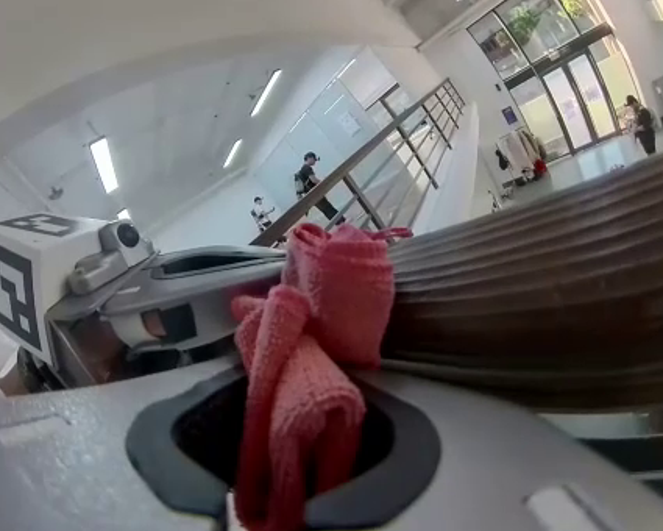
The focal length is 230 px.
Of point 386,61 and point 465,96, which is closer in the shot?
point 386,61

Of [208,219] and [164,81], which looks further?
[208,219]

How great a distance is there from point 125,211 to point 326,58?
484.7cm

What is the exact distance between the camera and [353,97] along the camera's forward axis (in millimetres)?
3911

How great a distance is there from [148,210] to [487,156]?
9096mm

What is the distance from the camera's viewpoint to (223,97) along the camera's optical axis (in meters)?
3.76

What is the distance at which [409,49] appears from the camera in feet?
13.90

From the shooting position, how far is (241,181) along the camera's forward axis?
19.891ft

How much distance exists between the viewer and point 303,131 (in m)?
4.92

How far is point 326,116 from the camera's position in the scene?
441.3 cm

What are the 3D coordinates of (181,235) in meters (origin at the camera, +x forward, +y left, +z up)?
(4.962, 3.617, 0.691)

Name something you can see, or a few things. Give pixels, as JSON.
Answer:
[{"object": "bunched pink terry cloth", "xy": [320, 316]}, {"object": "dark grooved handrail", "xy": [562, 300]}]

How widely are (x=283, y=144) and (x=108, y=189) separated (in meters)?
4.22

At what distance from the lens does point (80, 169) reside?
7.173ft

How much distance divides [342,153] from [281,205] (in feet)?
8.58

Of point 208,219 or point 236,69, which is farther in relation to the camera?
point 208,219

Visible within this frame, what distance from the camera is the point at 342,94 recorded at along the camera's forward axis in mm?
3962

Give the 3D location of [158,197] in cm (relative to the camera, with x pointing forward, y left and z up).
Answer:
(461.4, 418.0, 160.5)
